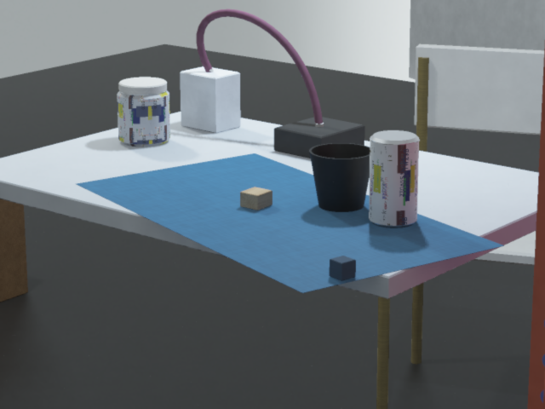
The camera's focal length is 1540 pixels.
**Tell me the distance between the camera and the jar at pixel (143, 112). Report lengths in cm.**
Close to 250 cm.

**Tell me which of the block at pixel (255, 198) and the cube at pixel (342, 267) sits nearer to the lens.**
The cube is closer.

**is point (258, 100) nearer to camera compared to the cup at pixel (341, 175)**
No

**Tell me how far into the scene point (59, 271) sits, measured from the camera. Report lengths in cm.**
That's 482 cm.

